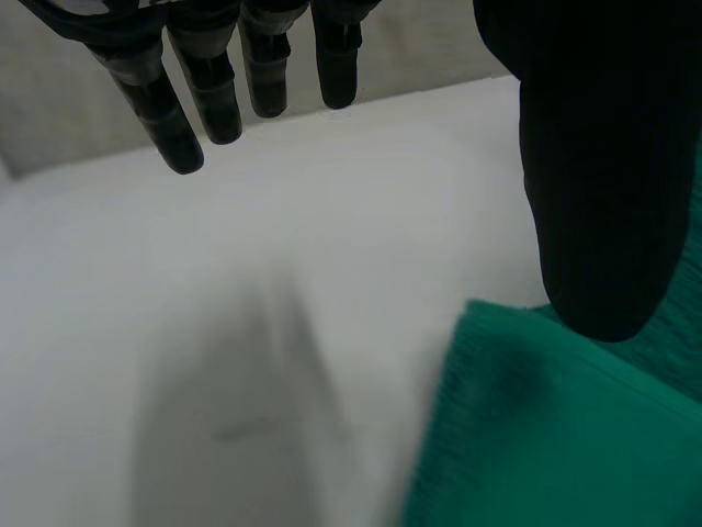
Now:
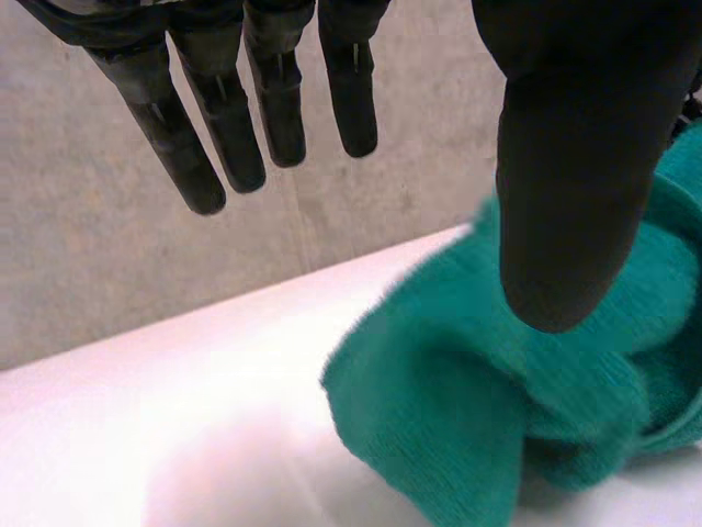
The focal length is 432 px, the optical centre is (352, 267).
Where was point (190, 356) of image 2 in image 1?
[270, 159]
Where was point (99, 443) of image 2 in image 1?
[200, 216]
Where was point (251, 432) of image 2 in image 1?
[335, 221]
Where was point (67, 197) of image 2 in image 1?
out of view
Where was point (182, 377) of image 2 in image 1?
[265, 175]
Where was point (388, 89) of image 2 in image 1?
out of view
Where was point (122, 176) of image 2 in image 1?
out of view
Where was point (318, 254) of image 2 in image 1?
[392, 80]
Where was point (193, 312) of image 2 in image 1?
[267, 124]
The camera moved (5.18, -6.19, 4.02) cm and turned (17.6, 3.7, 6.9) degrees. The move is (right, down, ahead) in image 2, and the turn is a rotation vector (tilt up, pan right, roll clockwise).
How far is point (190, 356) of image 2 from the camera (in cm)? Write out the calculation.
Match in image 1: (270, 159)
Lens distortion: small
Without the rotation = (270, 159) rotated by (-17.6, -3.7, -6.9) degrees = (239, 305)
Parallax in y = 305 − 356 = -51 px
Pixels from centre = 305 − 267 = 38 px
Depth = (focal length × move down − pixels from centre × move ahead) / parallax = (432 × (-6.19) − 38 × 4.02) / (-51) = (-2674.08 − 152.76) / (-51) = -2826.84 / (-51) = 55.4 cm
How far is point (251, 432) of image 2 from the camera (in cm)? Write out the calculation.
Match in image 1: (335, 221)
Lens distortion: small
Without the rotation = (335, 221) rotated by (-17.6, -3.7, -6.9) degrees = (309, 359)
Parallax in y = 359 − 432 = -73 px
Pixels from centre = 359 − 267 = 92 px
Depth = (focal length × move down − pixels from centre × move ahead) / parallax = (432 × (-6.19) − 92 × 4.02) / (-73) = (-2674.08 − 369.84) / (-73) = -3043.92 / (-73) = 41.7 cm
